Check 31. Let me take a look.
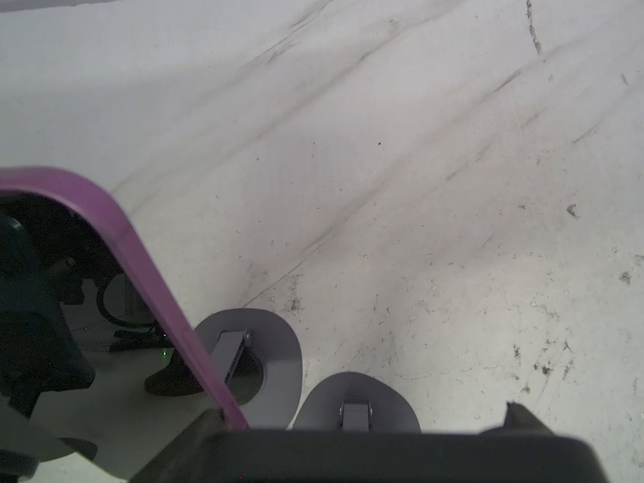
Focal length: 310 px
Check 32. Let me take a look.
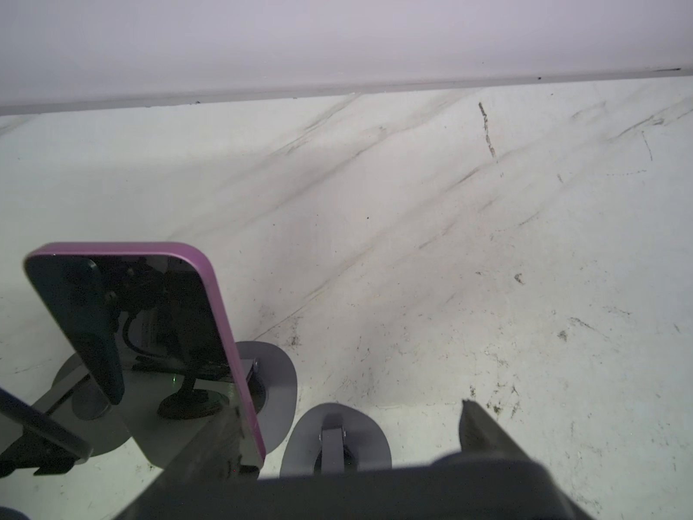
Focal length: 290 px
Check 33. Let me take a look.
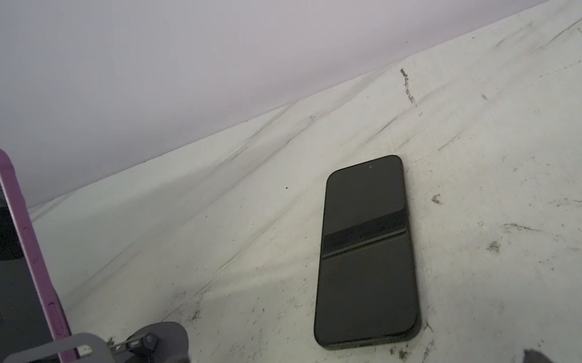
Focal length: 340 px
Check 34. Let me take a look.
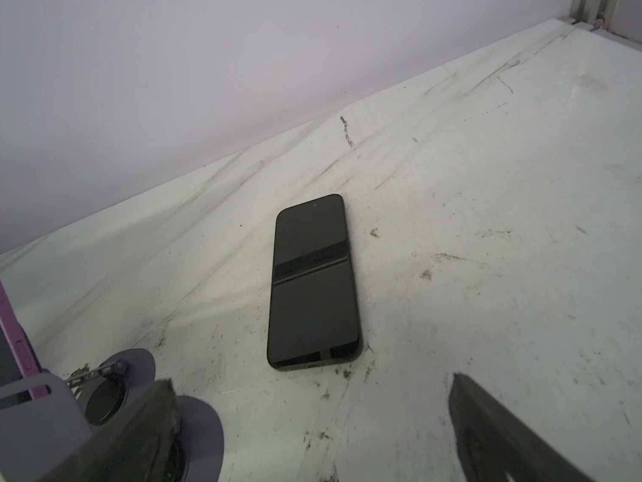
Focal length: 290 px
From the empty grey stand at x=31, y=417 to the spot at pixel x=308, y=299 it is 16.1 cm.
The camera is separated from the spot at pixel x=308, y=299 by 22.9 cm.
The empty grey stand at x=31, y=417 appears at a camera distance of 12.9 cm.
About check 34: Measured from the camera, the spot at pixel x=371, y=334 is 20.6 cm away.
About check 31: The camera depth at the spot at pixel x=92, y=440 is 13.6 cm.
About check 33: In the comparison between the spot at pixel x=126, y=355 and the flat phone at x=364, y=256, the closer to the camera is the flat phone at x=364, y=256.
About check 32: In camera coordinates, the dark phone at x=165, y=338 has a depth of 12.6 cm.
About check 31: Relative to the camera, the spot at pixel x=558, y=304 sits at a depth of 20.0 cm.
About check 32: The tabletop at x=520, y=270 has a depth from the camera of 27.6 cm.
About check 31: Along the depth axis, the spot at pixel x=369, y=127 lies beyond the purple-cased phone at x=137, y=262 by 16.7 cm.
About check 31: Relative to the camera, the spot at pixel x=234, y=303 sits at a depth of 23.0 cm.
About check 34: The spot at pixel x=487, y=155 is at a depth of 26.4 cm.
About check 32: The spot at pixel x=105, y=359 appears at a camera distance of 13.5 cm.
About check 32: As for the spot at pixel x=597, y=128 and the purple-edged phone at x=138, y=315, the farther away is the spot at pixel x=597, y=128.
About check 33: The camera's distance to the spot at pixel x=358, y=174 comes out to 29.9 cm.
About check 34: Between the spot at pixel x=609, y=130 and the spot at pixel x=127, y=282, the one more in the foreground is the spot at pixel x=609, y=130.
